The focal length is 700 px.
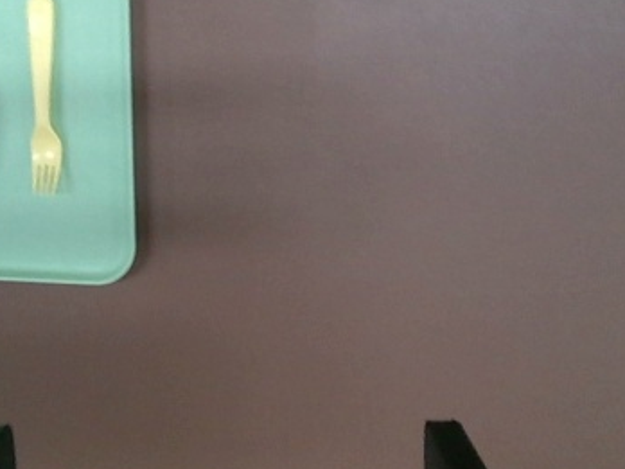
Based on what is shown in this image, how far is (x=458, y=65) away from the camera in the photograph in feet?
1.714

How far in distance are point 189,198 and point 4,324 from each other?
0.667 feet

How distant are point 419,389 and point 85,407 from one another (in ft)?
0.956

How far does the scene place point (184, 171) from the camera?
551 mm

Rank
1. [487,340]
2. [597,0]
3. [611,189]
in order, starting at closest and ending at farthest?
[597,0] → [611,189] → [487,340]

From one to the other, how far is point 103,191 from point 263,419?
23.9 cm

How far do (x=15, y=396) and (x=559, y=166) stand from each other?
500mm

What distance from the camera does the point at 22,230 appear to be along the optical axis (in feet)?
1.855

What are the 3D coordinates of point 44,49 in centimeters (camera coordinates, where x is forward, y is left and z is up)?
(51.8, 20.9, 14.4)

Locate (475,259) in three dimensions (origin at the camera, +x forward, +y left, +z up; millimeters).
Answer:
(567, -128, -19)

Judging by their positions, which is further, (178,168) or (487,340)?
(487,340)

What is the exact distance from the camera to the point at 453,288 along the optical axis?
1.884ft

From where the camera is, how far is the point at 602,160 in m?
0.541

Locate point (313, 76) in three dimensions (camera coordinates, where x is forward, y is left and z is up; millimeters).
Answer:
(527, 0, 122)

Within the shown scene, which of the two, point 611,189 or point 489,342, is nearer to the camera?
point 611,189

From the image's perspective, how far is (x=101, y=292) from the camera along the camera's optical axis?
0.584 meters

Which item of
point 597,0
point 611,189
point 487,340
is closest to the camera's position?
point 597,0

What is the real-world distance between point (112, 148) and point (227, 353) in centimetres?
19.7

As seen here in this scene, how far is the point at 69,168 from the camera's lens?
549mm

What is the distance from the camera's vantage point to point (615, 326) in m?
0.579

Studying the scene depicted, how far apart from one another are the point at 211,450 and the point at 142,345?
113mm

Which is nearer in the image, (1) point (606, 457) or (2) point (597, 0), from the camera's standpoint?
(2) point (597, 0)

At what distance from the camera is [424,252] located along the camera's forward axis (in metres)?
0.566
